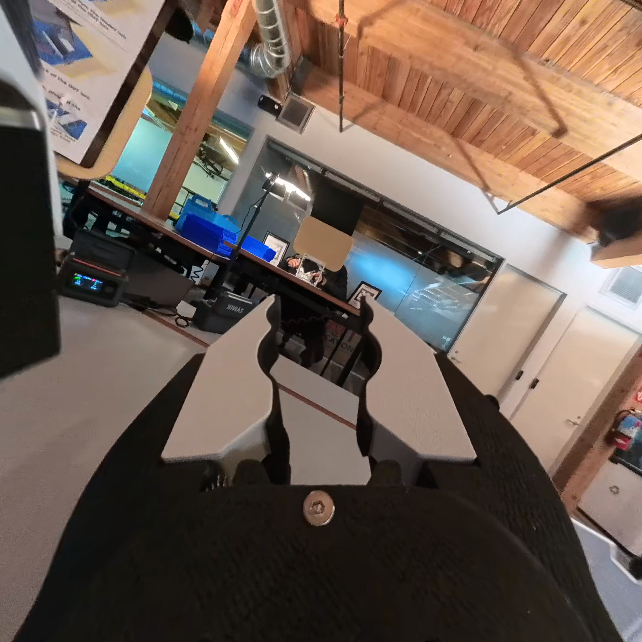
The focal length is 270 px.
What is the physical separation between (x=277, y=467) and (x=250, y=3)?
373.3 centimetres

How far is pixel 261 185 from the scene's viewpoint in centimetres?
392.8

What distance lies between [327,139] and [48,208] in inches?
172.24

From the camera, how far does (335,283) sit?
224.2 centimetres

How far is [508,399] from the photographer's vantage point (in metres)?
3.83

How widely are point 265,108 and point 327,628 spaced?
15.439ft

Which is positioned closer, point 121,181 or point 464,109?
point 464,109

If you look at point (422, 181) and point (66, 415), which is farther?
point (422, 181)

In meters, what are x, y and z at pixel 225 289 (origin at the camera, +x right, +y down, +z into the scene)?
(-0.753, -0.248, 2.132)

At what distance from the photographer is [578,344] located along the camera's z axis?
3.73 metres

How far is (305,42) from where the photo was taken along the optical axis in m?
3.32

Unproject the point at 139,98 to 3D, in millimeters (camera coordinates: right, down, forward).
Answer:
(-298, -365, 442)

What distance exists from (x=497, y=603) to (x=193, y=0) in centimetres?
364.6

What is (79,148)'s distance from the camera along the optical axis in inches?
15.87

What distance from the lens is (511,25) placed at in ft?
7.08

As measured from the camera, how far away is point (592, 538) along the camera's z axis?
225 mm

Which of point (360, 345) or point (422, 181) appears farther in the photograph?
point (422, 181)
